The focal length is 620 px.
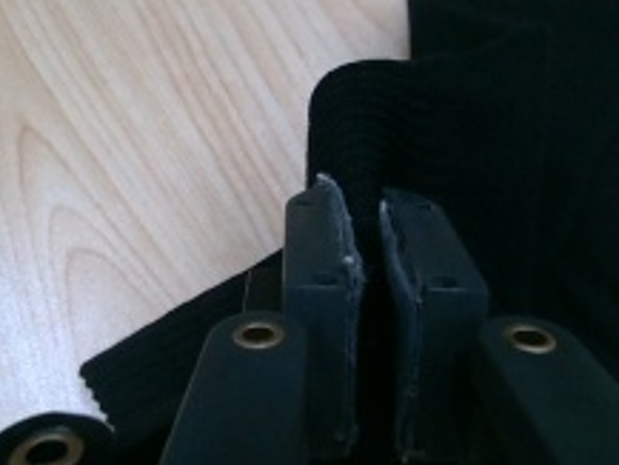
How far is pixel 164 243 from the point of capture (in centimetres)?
16.8

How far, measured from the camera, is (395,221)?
0.095m

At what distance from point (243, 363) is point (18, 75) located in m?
0.165

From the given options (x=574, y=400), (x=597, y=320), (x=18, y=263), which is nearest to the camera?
(x=574, y=400)

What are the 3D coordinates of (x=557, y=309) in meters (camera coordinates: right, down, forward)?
(0.058, 0.018, 0.145)

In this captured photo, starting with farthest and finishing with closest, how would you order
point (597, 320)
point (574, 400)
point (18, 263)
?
point (18, 263)
point (597, 320)
point (574, 400)

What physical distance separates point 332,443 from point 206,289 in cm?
8.5

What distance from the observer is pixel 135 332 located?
152mm

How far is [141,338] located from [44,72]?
99 millimetres

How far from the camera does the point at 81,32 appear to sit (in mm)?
201

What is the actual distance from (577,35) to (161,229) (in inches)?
5.21

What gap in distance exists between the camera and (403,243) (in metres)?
0.088

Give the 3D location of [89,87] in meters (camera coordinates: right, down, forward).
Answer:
(-0.068, -0.045, 0.191)

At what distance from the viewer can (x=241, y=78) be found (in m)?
0.191

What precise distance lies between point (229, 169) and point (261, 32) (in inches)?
2.03

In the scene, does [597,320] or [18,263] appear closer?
[597,320]

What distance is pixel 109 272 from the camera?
0.165 meters

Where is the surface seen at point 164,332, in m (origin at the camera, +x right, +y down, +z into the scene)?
(-0.034, 0.023, 0.147)

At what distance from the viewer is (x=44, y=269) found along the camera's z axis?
0.545ft

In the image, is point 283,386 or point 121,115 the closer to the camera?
point 283,386

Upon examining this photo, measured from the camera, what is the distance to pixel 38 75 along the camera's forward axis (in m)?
0.194

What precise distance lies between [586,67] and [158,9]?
0.135 m

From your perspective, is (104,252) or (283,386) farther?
(104,252)
